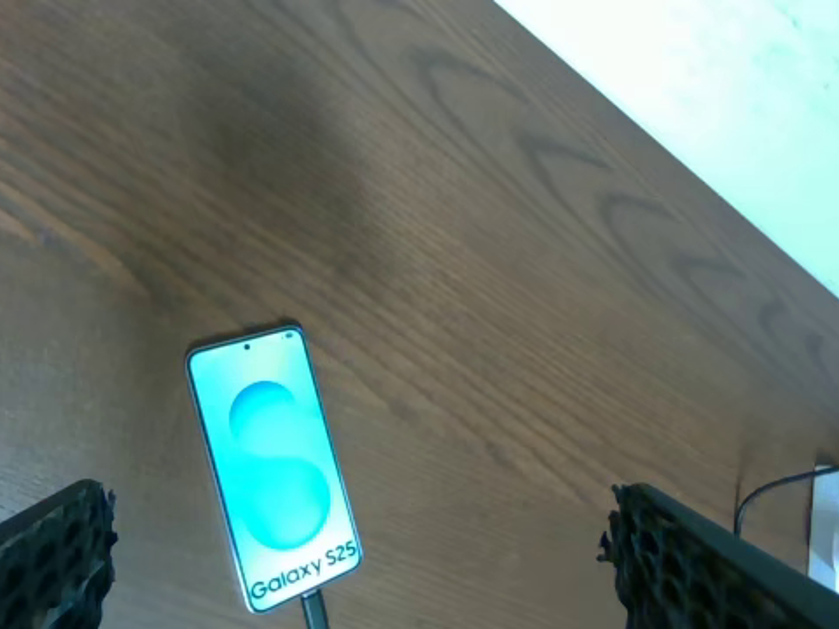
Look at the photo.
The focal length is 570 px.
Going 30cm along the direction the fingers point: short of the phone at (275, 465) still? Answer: no
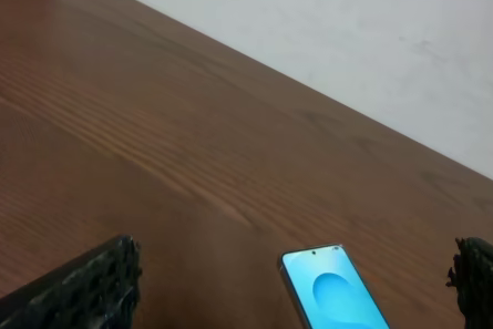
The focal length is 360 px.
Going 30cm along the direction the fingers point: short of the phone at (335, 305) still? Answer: no
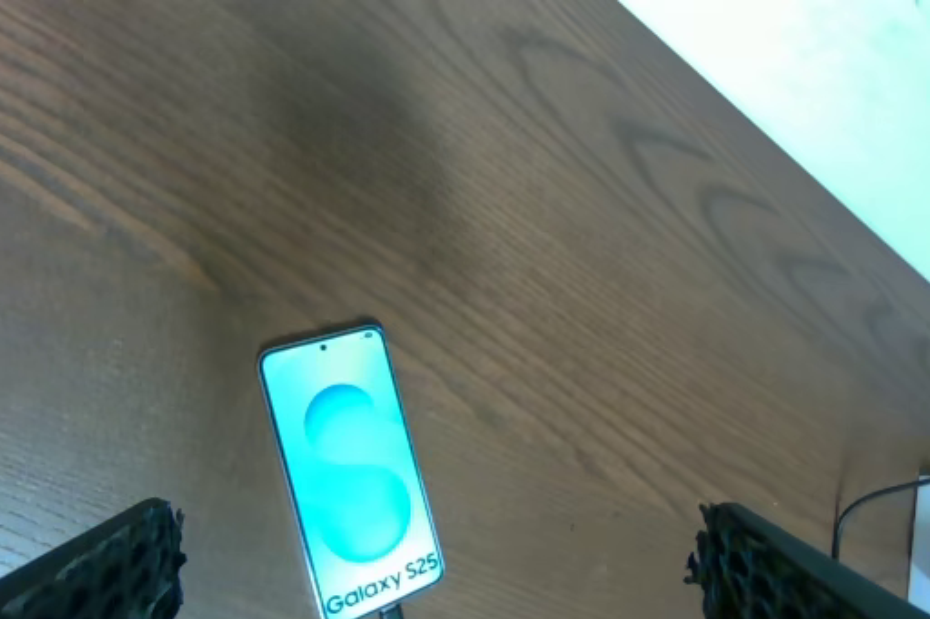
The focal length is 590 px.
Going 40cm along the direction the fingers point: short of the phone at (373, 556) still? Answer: no
